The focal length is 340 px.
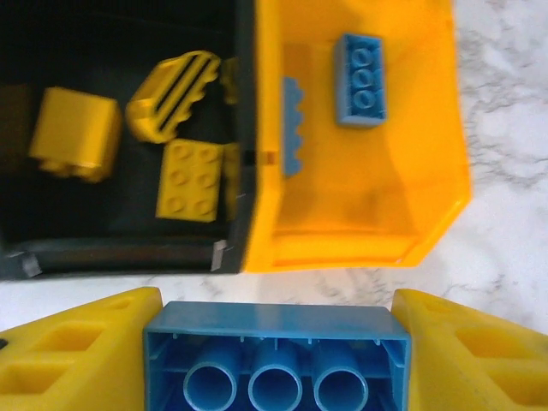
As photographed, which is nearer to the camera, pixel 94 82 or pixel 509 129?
pixel 94 82

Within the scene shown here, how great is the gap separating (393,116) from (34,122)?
22.0 cm

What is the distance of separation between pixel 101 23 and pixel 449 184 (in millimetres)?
239

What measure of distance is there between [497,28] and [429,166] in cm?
22.3

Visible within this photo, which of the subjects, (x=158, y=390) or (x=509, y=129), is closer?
(x=158, y=390)

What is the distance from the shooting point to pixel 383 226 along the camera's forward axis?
9.48 inches

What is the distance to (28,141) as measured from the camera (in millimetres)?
175

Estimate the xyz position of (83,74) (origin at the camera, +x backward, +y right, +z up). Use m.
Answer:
(-0.210, -0.120, 0.082)

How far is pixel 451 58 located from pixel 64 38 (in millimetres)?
237

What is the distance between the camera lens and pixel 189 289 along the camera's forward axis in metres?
0.215

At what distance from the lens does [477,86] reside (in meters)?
0.302

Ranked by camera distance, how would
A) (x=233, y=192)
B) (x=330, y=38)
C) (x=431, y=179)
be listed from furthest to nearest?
(x=330, y=38) → (x=431, y=179) → (x=233, y=192)

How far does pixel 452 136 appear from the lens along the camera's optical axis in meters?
0.188

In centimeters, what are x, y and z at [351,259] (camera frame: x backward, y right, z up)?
(-21.1, 4.9, -3.5)

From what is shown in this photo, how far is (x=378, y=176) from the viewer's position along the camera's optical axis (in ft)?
0.813

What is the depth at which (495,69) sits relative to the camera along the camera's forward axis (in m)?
0.311

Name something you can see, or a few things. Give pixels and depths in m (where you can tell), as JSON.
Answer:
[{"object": "single brick", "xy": [360, 79], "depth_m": 0.241}, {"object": "held brick", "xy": [276, 360], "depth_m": 0.074}, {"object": "yellow-orange bin", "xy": [360, 227]}]

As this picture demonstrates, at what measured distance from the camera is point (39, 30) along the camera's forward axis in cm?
18.4
